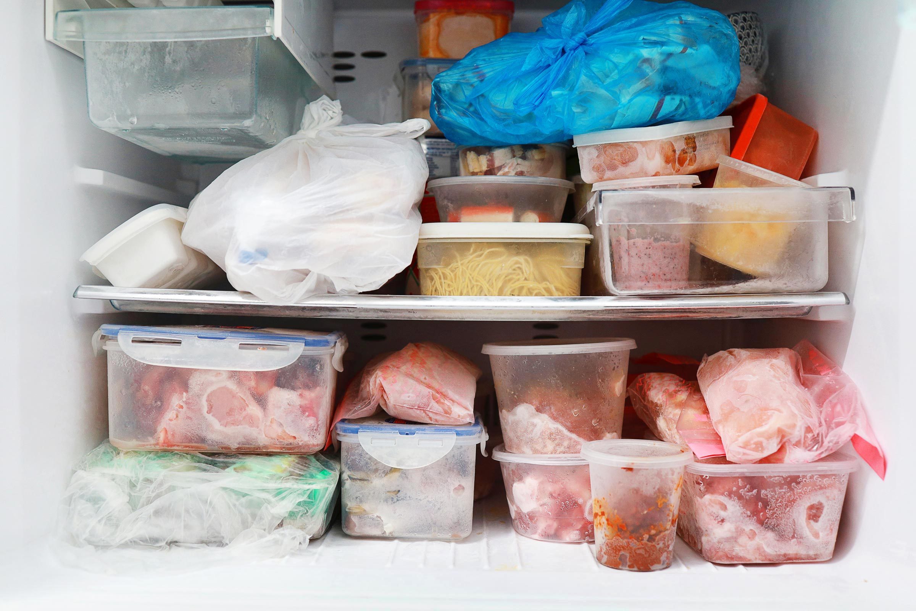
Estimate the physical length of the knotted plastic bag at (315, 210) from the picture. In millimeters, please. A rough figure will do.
195mm
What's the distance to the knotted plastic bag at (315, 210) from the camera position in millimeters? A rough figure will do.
667mm
